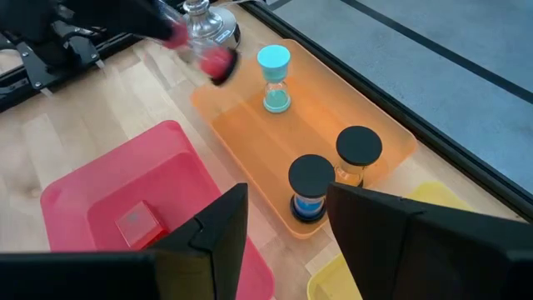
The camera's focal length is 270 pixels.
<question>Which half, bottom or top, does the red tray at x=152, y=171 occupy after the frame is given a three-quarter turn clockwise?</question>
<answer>bottom</answer>
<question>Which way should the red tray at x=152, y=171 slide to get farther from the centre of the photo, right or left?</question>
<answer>left</answer>
